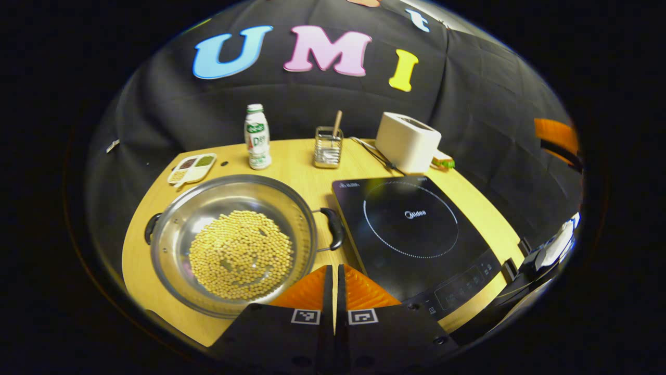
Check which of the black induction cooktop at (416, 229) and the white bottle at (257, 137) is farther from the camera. The white bottle.
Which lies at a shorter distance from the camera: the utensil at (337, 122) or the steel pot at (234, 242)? The steel pot.
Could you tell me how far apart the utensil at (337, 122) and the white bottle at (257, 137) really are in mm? 237 mm.
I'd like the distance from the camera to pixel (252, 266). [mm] 201 mm.
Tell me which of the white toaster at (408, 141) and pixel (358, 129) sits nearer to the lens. The white toaster at (408, 141).
